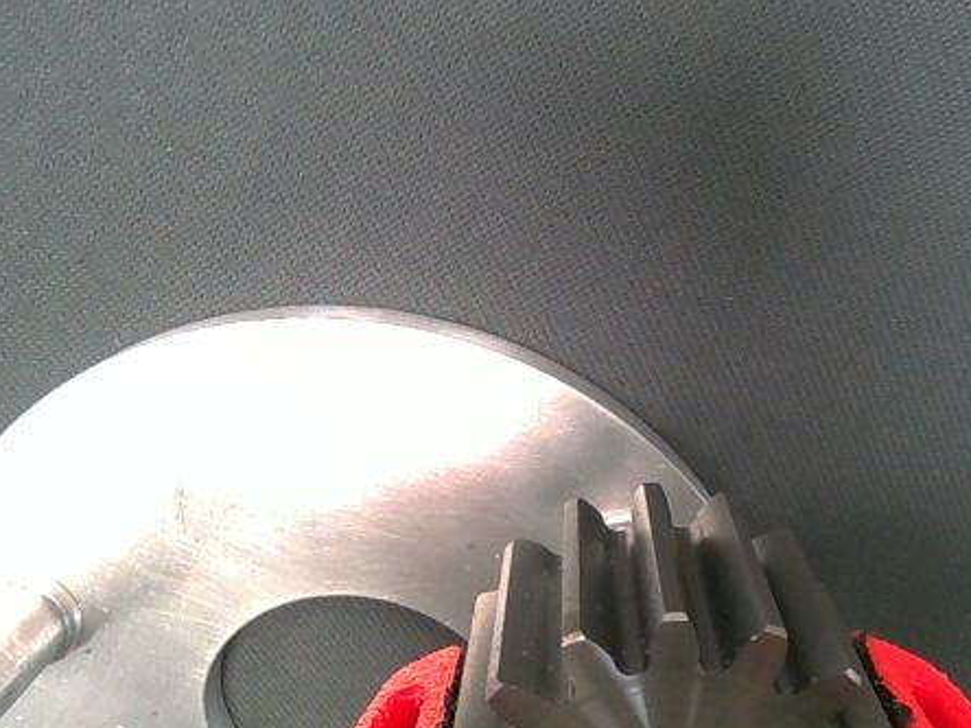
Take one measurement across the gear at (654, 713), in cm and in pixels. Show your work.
True size ≈ 3.9 cm
Opposite edges: (458, 713), (882, 713)
Size in pixels = 882 − 458 = 424 px
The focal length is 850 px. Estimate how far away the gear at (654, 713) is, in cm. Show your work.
Depth = focal length × true size ÷ size in pixels = 850 × 3.9 ÷ 424 = 7.8 cm
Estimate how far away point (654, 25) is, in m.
0.104
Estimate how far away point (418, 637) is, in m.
0.138
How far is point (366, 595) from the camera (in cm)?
12.9
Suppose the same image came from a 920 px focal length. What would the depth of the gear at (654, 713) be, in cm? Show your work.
Depth = focal length × true size ÷ size in pixels = 920 × 3.9 ÷ 424 = 8.5 cm
